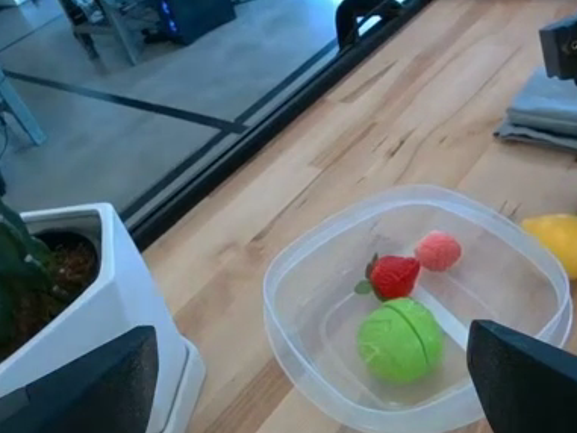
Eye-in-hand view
[request] Trimming one side off the image so that the green ball stays in, which side goes, the left or right? Answer in JSON.
[reply] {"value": "left"}
[request] Would the centre of the photo get closer to the green ball if the green ball were nudged slightly rightward? Answer in JSON.
[reply] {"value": "no"}
[request] If the image gets a direction arrow showing which way the pink toy must move to reach the gripper, does it point left or right? Answer in JSON.
[reply] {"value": "left"}
